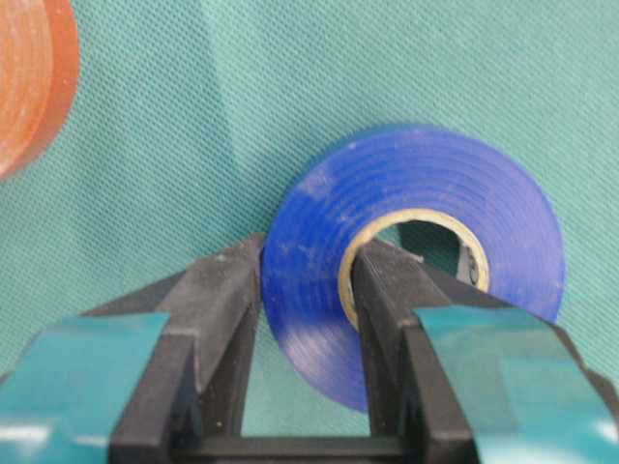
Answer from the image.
How far does the point at 517,284 lie from the point of view of this shot?
=> about 12.0 cm
checking depth order, the point at 53,26 or the point at 558,123 nearer the camera?
=> the point at 53,26
Let me know the depth of the point at 587,43.
=> about 15.7 cm
